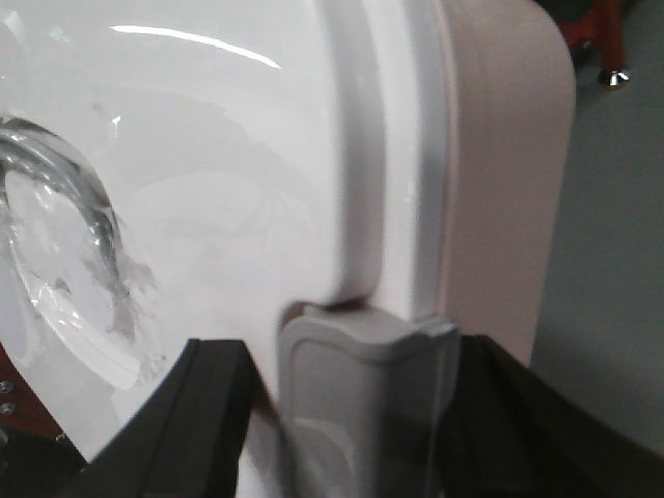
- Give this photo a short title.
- Close-up of a Glossy White Object
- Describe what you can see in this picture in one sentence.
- A glossy white object with a shiny curved ring on its face is seen very close up and tilted, with dark gripper fingers and a grey piece at the bottom and a plain grey surface to the right.
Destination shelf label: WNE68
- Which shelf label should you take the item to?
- The item should go to the shelf labelled WNE68.
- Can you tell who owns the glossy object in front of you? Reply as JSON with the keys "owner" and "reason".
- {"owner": null, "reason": "The photo doesn't show who owns it."}
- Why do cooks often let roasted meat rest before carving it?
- Resting helps the meat hold on to its juices, so less runs out when it is cut.
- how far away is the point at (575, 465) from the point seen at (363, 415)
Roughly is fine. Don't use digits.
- Three centimetres
